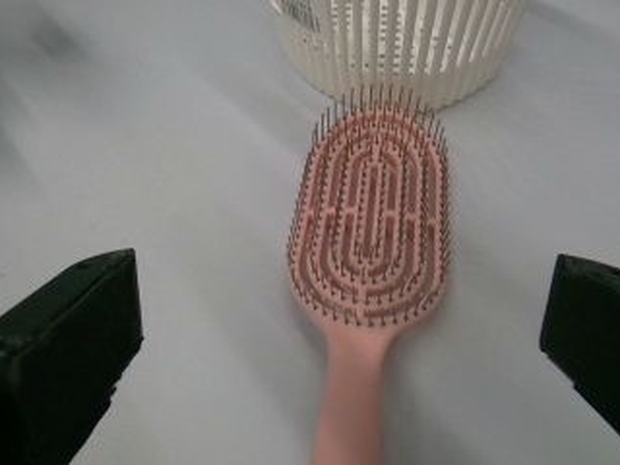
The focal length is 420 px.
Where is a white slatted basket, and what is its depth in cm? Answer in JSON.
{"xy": [427, 45], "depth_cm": 19.5}
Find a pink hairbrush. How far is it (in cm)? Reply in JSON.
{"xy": [369, 247], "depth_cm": 19.0}
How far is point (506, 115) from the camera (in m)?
0.232
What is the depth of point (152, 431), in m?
0.175
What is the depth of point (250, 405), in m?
0.175
